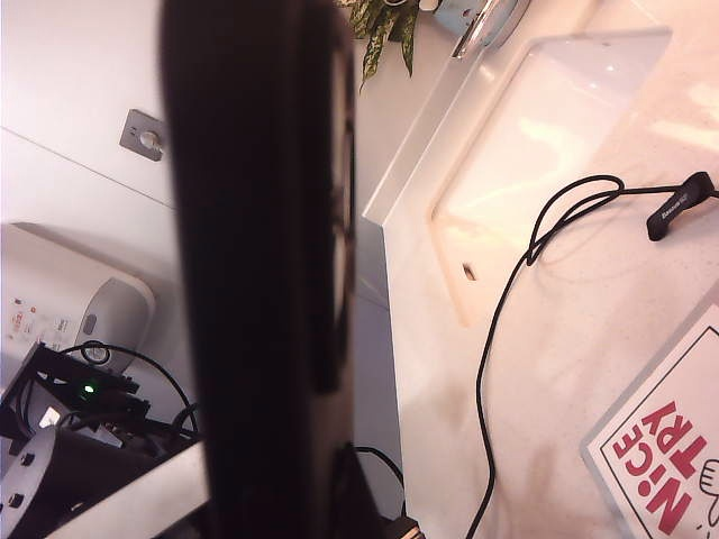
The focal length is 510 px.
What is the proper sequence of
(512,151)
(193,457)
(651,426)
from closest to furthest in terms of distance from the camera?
1. (193,457)
2. (651,426)
3. (512,151)

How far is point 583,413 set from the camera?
0.980ft

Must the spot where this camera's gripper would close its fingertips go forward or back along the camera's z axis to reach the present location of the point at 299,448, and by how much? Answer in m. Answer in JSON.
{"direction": "back", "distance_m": 0.031}

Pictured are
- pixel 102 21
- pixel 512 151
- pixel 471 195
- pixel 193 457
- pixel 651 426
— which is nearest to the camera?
pixel 193 457

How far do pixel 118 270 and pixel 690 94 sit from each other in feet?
3.873

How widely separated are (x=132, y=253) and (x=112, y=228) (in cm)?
6.9

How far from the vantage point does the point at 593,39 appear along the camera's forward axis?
555 millimetres

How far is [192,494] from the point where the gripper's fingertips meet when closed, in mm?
86

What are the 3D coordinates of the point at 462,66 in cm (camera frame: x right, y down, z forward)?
(19.9, -41.5, 105.7)

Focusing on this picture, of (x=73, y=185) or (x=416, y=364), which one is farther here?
(x=73, y=185)

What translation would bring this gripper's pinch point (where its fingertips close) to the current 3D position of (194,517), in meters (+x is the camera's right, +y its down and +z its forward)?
(-0.044, 0.040, 0.064)

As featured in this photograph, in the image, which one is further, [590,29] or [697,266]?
[590,29]

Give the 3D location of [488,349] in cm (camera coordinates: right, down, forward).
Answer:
(10.6, 7.1, 44.4)

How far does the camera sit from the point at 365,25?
0.996 metres

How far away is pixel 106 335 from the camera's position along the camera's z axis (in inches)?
44.24

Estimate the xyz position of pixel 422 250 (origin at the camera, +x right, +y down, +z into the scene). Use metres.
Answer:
(0.089, -0.026, 0.791)

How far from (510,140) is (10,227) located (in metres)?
1.064

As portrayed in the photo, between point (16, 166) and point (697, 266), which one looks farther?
point (16, 166)

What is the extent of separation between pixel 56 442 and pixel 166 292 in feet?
3.472

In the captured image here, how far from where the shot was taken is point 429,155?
1092 mm

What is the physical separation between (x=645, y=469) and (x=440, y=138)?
911mm

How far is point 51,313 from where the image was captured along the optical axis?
1.054 meters

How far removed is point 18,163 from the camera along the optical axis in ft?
3.655

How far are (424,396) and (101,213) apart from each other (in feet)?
3.105

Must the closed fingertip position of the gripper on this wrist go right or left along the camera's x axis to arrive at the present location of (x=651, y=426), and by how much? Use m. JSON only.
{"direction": "right", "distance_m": 0.134}

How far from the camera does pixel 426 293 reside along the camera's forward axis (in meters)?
0.680

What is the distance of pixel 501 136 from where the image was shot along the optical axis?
74.8 centimetres
